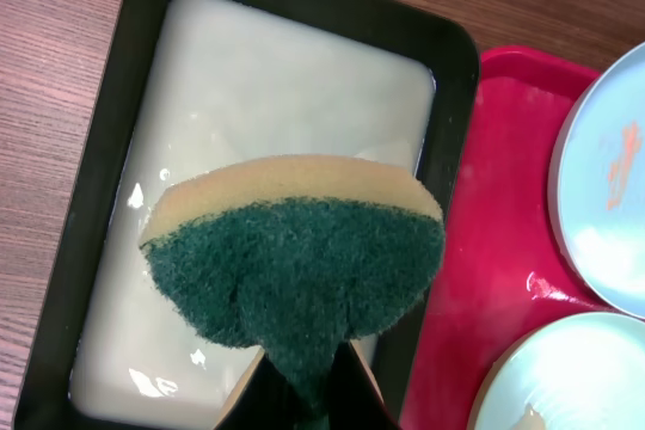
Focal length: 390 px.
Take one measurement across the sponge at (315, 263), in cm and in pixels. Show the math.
Actual size: about 4.6 cm
Edges: (208, 174), (391, 326)
Size in pixels = sqrt((391 - 208)^2 + (326 - 174)^2) = 238 px
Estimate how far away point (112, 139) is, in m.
0.202
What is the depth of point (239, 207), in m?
0.064
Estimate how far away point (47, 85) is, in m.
0.218
